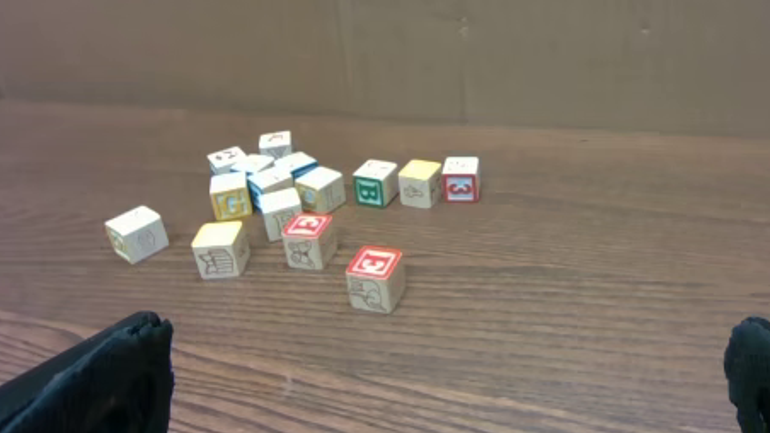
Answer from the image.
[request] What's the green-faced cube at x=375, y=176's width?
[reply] 4 cm
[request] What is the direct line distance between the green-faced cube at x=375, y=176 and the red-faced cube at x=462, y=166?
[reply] 8 cm
